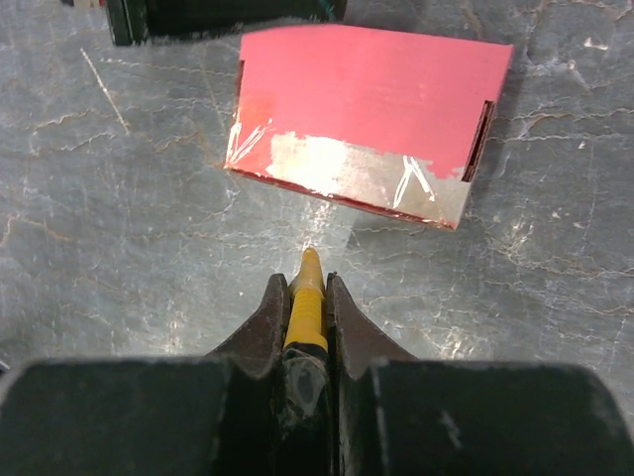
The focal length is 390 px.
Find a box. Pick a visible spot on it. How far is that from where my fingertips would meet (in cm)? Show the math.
Where the fingertips would meet: at (309, 286), depth ≈ 14.9 cm
Box: at (369, 119), depth ≈ 18.1 cm
Forward = object depth - fingertip depth = 18.1 - 14.9 = 3.2 cm
Right of the fingertips ≈ 2.7 cm
Down from the fingertips ≈ -7.4 cm
Straight-line distance = √(forward² + right² + down²) = √(3.2² + 2.7² + (-7.4)²) = 8.5 cm
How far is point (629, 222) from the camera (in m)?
0.173
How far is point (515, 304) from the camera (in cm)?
20.0
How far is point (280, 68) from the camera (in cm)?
19.2
